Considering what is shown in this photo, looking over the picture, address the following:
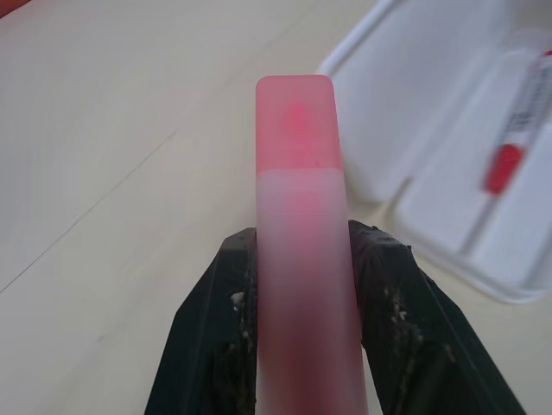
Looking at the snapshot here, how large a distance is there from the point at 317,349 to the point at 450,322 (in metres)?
0.031

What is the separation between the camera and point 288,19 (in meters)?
0.310

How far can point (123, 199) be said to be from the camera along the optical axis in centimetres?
24.0

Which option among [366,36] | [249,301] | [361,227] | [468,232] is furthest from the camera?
[468,232]

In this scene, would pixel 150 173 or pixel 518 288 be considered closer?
pixel 518 288

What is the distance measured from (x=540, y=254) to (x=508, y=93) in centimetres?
11.8

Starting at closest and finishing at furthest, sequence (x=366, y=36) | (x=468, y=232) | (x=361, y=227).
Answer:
(x=361, y=227)
(x=366, y=36)
(x=468, y=232)

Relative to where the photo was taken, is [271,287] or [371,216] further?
[371,216]

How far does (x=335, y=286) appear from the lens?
0.082 meters

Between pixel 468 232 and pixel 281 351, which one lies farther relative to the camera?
pixel 468 232

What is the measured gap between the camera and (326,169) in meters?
0.094

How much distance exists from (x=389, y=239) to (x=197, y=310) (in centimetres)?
4.4

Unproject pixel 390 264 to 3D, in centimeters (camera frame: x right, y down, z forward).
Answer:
(2.3, 1.2, 7.0)

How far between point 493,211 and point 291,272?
172 mm

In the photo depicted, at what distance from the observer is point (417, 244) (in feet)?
0.646

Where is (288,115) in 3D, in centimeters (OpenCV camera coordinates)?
(0.4, -2.7, 10.1)

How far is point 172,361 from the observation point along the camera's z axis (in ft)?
0.183

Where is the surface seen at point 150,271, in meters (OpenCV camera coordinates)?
(-0.077, 0.039, 0.210)

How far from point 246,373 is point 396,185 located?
0.165m

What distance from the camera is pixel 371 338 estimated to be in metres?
0.074

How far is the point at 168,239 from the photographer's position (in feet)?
0.720

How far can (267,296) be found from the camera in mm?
82

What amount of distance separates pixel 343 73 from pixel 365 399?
136 millimetres
